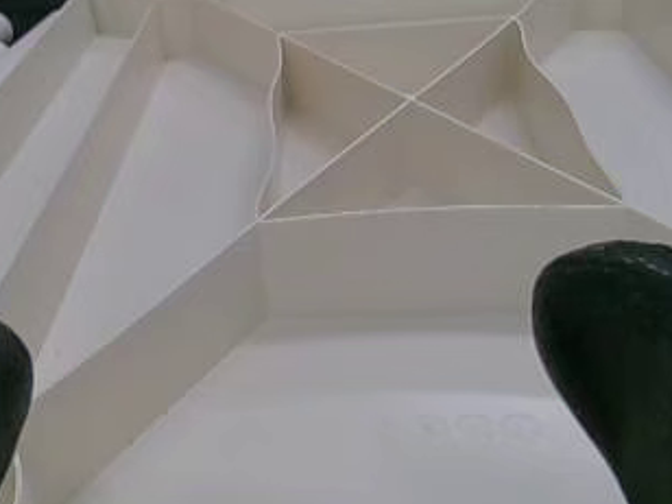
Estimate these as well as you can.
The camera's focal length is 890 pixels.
Distance of the point at (252, 452) from the lens?

approx. 15.8 cm

The point at (339, 171) — depth?

approx. 20.4 cm

If I drew a straight line from the point at (417, 369) to the point at (310, 94), how long would it be?

approx. 11.2 cm

What distance is the point at (509, 36) from the camera at?

approx. 25.3 cm

How far into the scene is the point at (417, 369), counting from the camera?

approx. 17.6 cm

